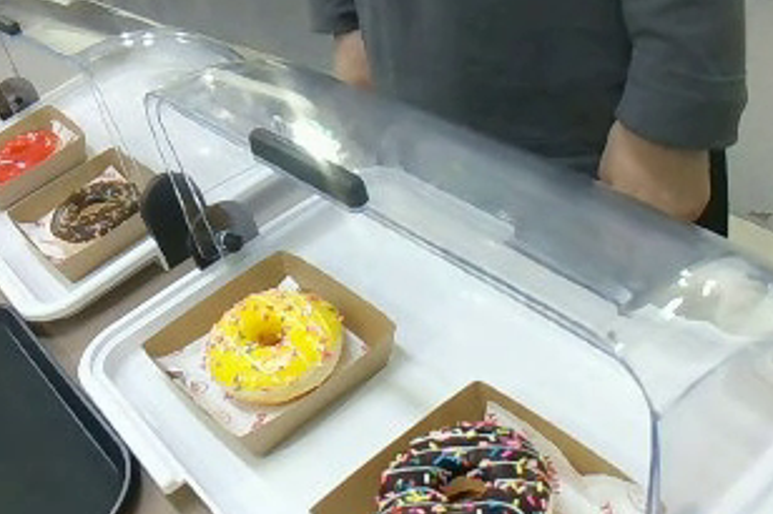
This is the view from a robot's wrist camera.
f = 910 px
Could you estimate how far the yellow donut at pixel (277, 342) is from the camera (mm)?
About 604 mm.
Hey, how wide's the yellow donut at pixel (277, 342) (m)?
About 0.091 m.
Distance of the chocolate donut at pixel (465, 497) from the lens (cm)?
About 45.6 cm.
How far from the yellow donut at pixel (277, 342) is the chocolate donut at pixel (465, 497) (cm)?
About 20.1 cm.
